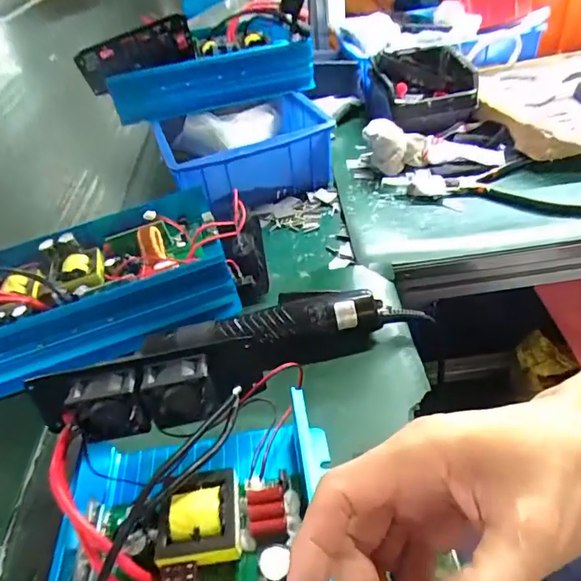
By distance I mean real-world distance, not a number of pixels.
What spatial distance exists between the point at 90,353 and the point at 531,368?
36.50 inches

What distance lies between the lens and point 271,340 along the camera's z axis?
36.7 cm

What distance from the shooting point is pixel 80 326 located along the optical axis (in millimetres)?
390

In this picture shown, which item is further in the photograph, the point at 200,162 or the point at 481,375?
the point at 481,375

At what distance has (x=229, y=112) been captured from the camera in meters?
0.597

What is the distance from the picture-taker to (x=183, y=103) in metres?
0.567

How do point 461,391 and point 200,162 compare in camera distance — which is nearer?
point 200,162

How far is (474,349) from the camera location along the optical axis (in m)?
1.030

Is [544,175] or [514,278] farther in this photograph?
[544,175]

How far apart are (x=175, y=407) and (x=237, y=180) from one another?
0.309 metres

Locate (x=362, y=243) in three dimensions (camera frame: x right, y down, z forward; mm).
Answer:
(79, -51, 495)

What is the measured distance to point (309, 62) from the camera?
57.4 centimetres

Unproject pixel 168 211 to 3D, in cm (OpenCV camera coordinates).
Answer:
(-13.1, -8.5, 49.0)

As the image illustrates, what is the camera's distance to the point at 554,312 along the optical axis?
3.108ft

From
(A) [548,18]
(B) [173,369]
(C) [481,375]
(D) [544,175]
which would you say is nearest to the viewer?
(B) [173,369]

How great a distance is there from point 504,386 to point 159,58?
3.093ft

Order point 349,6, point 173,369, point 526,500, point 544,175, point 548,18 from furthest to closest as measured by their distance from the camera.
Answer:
point 349,6 > point 548,18 > point 544,175 > point 173,369 > point 526,500

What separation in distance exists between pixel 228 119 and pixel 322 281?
267 millimetres

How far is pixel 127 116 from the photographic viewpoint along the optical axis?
0.567 meters

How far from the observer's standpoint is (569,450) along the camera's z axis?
0.588 feet

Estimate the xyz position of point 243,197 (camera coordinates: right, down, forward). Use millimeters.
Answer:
(-57, -111, 545)

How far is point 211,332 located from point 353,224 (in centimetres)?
22.2

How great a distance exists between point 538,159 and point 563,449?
461mm
